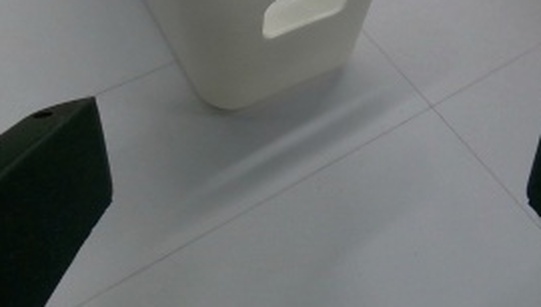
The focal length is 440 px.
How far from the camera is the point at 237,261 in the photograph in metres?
0.186

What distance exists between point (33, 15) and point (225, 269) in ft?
0.594

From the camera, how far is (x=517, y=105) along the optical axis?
0.229m

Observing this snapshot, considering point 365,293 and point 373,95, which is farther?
point 373,95

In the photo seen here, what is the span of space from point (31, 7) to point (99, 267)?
16.0cm

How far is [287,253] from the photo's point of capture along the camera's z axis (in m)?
0.188

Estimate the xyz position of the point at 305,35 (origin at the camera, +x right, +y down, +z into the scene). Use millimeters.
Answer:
(15, -51, 188)

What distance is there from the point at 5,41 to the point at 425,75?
9.01 inches

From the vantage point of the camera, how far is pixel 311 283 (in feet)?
0.599

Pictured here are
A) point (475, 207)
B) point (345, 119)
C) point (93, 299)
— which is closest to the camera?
point (93, 299)

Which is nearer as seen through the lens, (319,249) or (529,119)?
(319,249)

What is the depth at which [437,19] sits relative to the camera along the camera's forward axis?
25.6cm

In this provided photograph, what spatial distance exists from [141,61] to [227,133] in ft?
0.212

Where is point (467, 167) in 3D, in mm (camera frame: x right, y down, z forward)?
(98, 7, 211)

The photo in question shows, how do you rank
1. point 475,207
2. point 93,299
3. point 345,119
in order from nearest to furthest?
point 93,299, point 475,207, point 345,119

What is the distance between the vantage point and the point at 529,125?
8.76 inches

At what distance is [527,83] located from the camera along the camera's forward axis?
9.27 inches

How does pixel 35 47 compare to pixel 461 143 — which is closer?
pixel 461 143

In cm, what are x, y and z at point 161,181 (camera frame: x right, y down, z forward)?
(-5.0, 1.3, 20.3)

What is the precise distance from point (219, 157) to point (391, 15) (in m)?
0.137

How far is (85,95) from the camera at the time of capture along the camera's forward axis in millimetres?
224

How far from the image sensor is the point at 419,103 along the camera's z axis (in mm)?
228

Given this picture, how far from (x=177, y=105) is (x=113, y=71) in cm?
4.1
